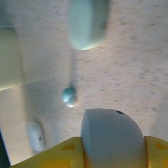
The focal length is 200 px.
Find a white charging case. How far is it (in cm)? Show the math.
Pixel: (112, 139)
Edges: (84, 151), (145, 151)
Size in pixels = 145 − 84 = 61 px
True size ≈ 2.4 cm
Depth = focal length × true size / size in pixels = 200 × 2.4 / 61 = 7.9 cm
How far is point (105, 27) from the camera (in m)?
0.203
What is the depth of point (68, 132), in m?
0.320
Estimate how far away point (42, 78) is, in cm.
35.0
